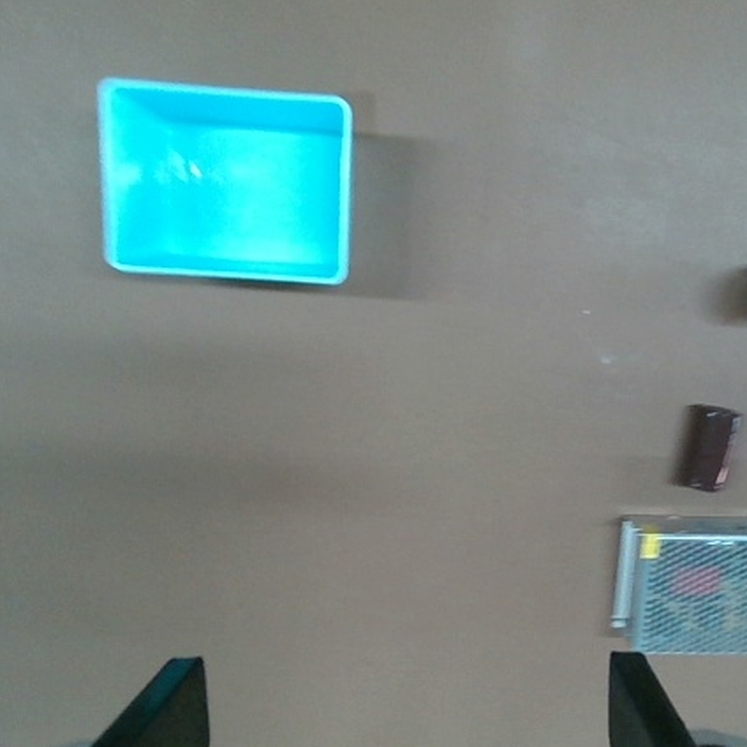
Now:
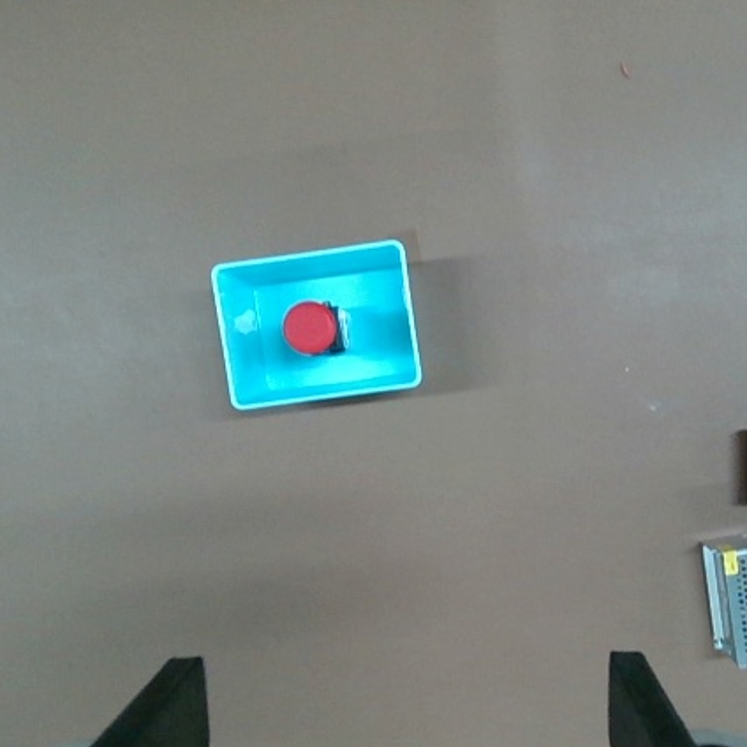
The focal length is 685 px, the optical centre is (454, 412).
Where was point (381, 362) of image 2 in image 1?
[301, 246]
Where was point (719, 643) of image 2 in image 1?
[617, 623]
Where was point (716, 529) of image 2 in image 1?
[642, 505]
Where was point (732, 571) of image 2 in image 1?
[650, 555]
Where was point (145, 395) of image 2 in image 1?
[12, 228]
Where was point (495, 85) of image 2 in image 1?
out of view
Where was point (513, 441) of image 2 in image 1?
[441, 368]
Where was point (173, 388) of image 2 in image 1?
[48, 227]
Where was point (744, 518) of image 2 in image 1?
[675, 499]
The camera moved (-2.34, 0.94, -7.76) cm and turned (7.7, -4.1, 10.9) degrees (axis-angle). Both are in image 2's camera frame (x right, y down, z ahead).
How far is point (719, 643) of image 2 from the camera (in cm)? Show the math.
Match in image 1: (617, 623)
Lens distortion: small
Without the rotation = (617, 623) rotated by (-7.7, 4.1, -10.9) degrees = (728, 691)
Parallax in y = 691 - 643 = 48 px
Pixels from centre = 691 - 412 = 279 px
Depth = (focal length * move down - pixels from centre * move ahead) / parallax = (685 * 0.94 - 279 * (-7.76)) / 48 = (643.9 - (-2165.04)) / 48 = 2808.94 / 48 = 58.5 cm
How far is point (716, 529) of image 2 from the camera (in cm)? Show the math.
Match in image 1: (642, 505)
Lens distortion: small
Without the rotation = (642, 505) rotated by (-7.7, 4.1, -10.9) degrees = (725, 560)
Parallax in y = 560 - 529 = 31 px
Pixels from centre = 560 - 412 = 148 px
Depth = (focal length * move down - pixels from centre * move ahead) / parallax = (685 * 0.94 - 148 * (-7.76)) / 31 = (643.9 - (-1148.48)) / 31 = 1792.38 / 31 = 57.8 cm
